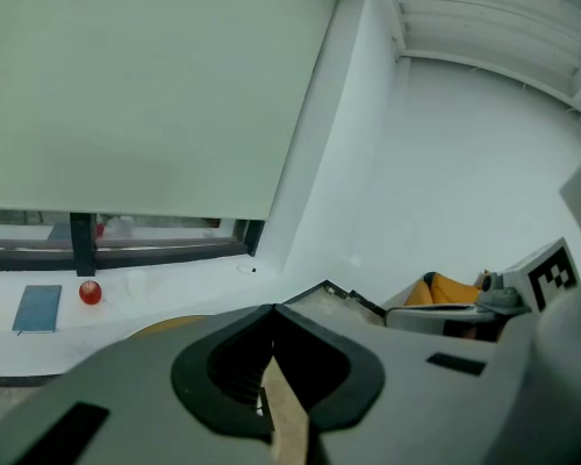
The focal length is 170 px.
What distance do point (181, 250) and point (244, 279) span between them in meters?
0.360

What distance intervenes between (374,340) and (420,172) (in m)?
1.860

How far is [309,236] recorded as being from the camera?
42.86 inches

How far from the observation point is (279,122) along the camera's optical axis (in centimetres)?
78.2

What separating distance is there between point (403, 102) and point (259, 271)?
2.047 meters

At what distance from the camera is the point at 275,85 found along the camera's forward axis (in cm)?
66.7

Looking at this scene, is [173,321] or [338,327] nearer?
[338,327]

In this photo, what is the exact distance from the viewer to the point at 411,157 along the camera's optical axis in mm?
1414

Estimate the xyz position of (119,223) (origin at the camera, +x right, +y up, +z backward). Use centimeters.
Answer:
(-92.5, 3.4, -70.2)

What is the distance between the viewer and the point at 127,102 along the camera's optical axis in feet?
1.009

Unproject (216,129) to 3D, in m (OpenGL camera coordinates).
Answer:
(-0.277, 0.394, -0.571)

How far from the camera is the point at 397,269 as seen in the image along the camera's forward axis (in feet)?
5.131

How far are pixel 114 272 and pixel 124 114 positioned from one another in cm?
60.6

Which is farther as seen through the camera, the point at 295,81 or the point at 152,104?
the point at 295,81

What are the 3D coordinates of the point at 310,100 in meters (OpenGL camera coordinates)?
(0.129, 0.741, -0.845)

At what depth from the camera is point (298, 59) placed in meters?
0.678

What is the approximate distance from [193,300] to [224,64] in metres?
0.924

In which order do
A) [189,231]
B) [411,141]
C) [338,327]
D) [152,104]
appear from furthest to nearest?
[411,141] > [189,231] > [152,104] > [338,327]

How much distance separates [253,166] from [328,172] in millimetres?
416

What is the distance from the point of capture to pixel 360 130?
3.516 ft

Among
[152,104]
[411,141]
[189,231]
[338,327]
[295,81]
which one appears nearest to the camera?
[338,327]

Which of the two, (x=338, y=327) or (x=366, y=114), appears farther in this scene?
(x=366, y=114)

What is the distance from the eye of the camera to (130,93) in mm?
301
